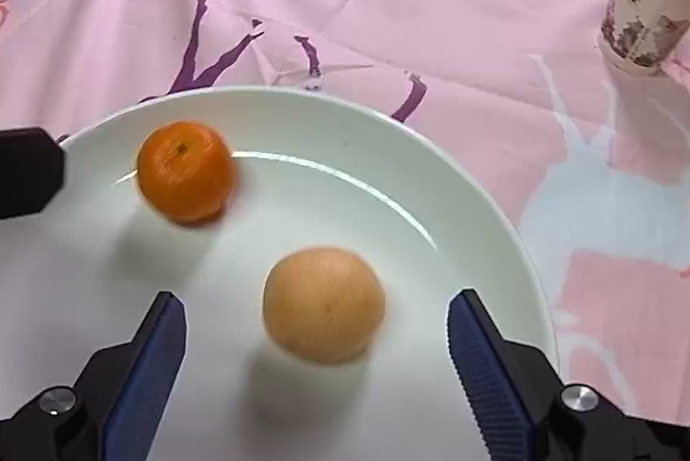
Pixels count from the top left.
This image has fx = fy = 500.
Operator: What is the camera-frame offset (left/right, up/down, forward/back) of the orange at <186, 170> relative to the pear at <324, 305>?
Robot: Left: 58 millimetres, up: 49 millimetres and forward: 31 millimetres.
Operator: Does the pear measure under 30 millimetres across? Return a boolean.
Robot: False
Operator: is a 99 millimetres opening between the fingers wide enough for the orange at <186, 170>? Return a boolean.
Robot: True
